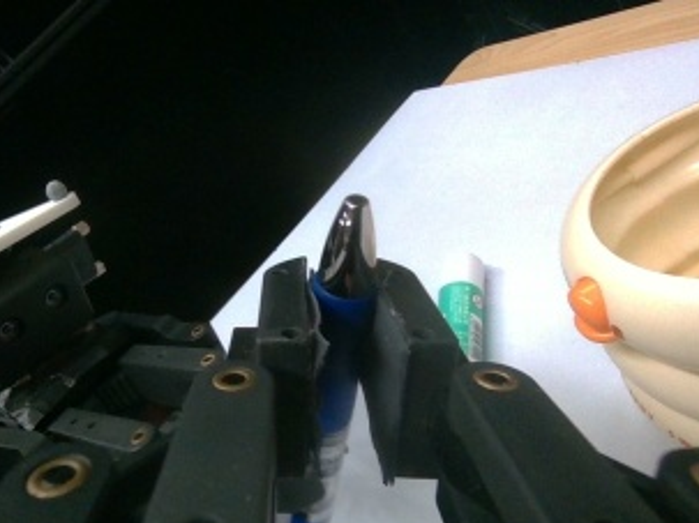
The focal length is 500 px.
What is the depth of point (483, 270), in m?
0.304
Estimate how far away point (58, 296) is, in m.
0.182
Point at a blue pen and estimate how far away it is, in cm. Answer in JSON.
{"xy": [342, 282], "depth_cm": 9.1}
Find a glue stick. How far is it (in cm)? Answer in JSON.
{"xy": [464, 273], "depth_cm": 29.6}
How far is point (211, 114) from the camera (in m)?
1.083
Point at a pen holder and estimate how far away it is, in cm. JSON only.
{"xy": [667, 236], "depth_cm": 19.3}
